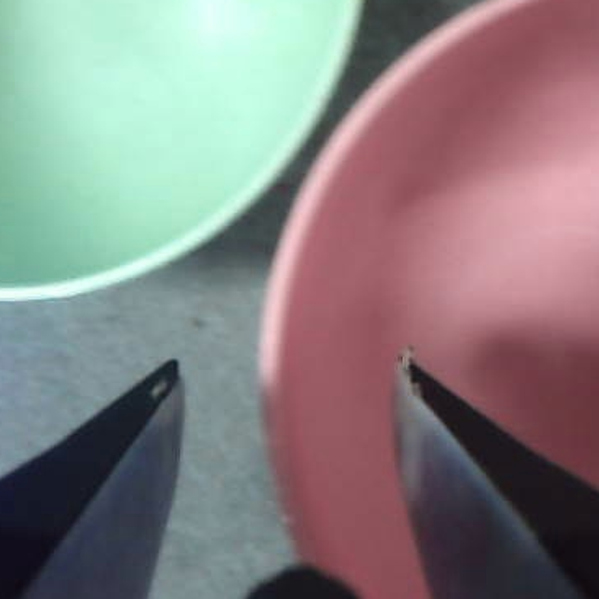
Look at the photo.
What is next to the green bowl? A pinkish-red bowl is next to the green bowl.
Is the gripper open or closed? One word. Open
Distance, please: fingertips to the green bowl at (48, 43). Use centimetres. Roughly is fine. Write numbers in words. fifteen centimetres
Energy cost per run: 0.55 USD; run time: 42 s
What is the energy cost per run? 0.55 USD
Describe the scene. A close view from a gripper shows a light green bowl at the upper left and a pinkish-red bowl on the right. Both rest on a grey surface. Two dark, pointed gripper fingers reach in from the bottom corners.
How far should the hand move laterally to line up with the red bowl at (571, 256) (centimetres)? Roughly is fine. Write numbers in words. right: eight centimetres
